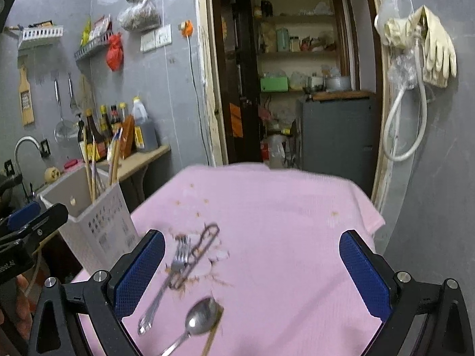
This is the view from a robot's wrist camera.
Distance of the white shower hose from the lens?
51.1 centimetres

